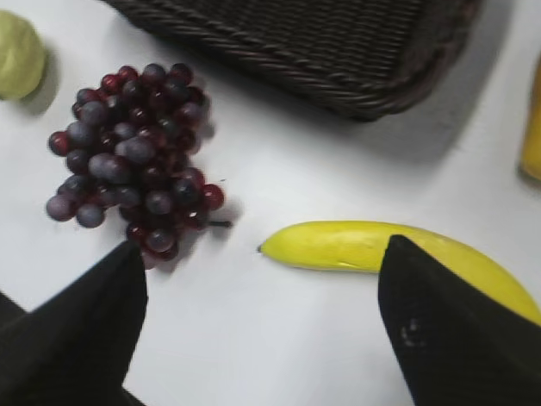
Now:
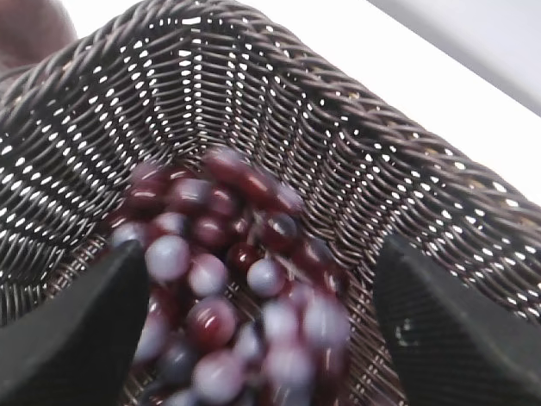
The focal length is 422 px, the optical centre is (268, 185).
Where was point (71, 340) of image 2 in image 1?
on the gripper
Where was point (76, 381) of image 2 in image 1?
on the gripper
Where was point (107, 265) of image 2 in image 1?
on the gripper
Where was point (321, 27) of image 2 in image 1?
out of view
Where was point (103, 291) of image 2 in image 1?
on the gripper
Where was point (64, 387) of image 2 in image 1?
on the gripper
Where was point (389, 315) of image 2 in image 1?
on the gripper
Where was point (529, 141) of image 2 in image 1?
out of view
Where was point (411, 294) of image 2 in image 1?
on the gripper
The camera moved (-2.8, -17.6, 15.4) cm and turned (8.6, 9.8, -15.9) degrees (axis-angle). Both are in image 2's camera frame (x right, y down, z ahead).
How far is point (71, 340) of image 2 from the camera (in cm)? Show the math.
In image 1: it moves with the camera, so can't triangulate
Depth by eye ≈ 7.6 cm
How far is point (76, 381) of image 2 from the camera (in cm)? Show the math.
In image 1: it moves with the camera, so can't triangulate
Depth by eye ≈ 7.8 cm
